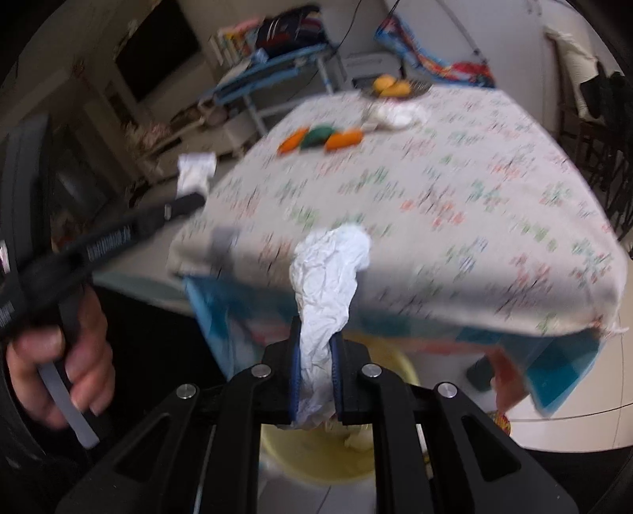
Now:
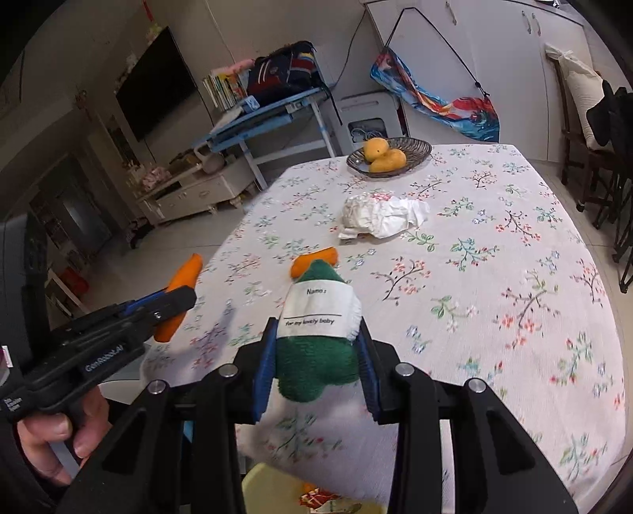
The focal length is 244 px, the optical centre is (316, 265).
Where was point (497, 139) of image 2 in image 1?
hidden
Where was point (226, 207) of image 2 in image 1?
[227, 160]
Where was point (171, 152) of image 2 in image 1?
[171, 111]
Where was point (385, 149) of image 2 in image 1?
[393, 82]
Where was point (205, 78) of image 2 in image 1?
[212, 37]
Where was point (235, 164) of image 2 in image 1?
[238, 117]
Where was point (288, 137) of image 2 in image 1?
[291, 92]
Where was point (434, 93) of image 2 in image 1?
[435, 56]
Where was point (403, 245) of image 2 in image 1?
[411, 134]
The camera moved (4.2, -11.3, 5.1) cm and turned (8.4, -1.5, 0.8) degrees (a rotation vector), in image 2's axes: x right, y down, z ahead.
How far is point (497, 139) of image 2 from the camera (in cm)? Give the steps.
In image 1: hidden, so can't triangulate
Depth ≈ 77.7 cm
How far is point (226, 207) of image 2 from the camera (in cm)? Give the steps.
In image 1: (227, 160)
Lens distortion: too large to triangulate
Depth ≈ 179.1 cm
